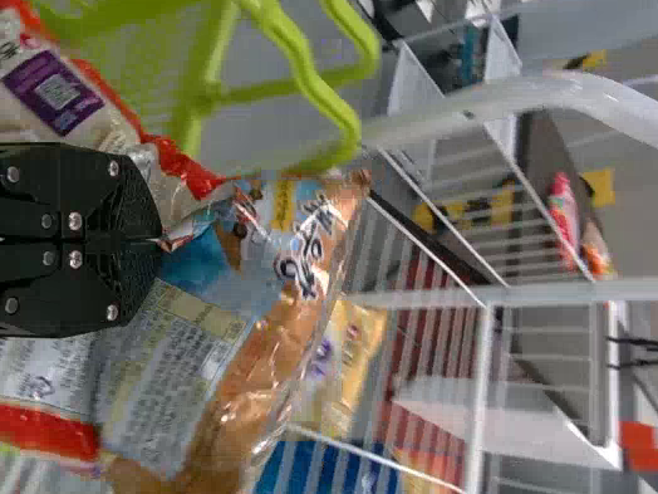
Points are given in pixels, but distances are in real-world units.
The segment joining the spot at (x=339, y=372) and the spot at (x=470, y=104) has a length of 33.9 centimetres.
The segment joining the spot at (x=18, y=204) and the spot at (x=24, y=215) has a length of 0.3 centimetres.
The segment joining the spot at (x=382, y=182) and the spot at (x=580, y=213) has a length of 81.9 centimetres.
